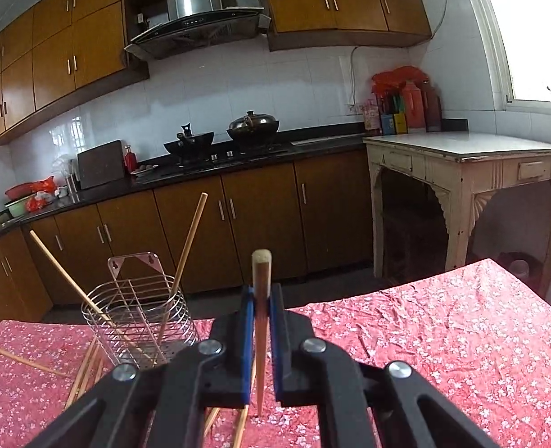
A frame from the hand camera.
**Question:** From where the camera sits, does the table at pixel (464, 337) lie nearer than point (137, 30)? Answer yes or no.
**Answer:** Yes

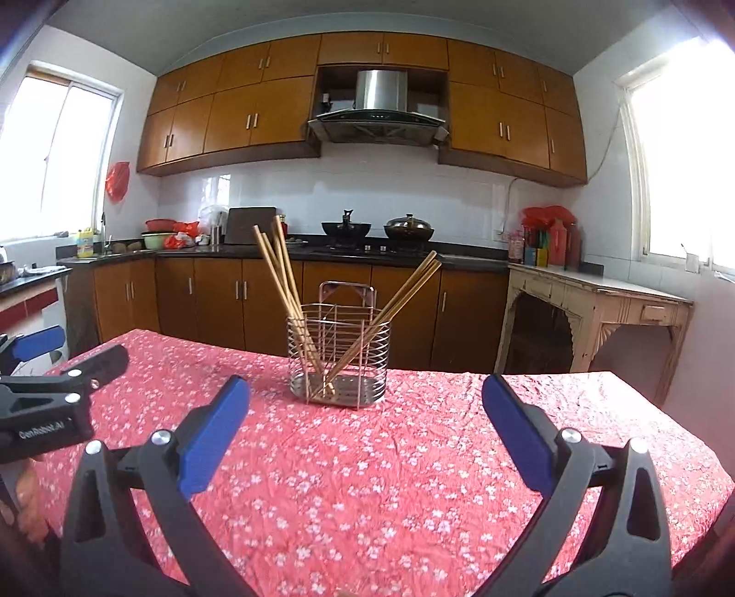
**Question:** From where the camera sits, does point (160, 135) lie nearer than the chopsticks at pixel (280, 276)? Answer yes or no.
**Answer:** No

